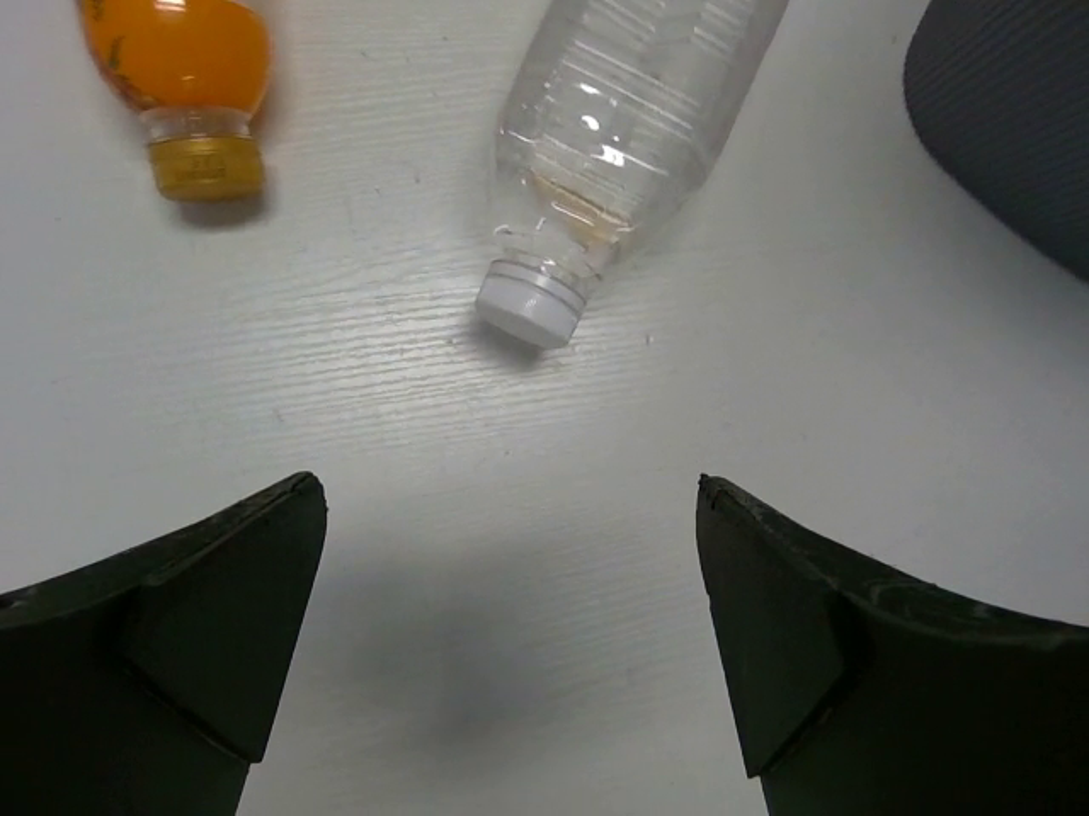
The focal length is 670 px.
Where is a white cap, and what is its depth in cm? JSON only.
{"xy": [535, 306], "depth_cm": 23.8}
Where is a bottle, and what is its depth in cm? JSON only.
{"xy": [630, 89], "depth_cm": 22.7}
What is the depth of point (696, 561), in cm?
30.3
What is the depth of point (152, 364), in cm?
26.8
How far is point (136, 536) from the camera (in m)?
0.27
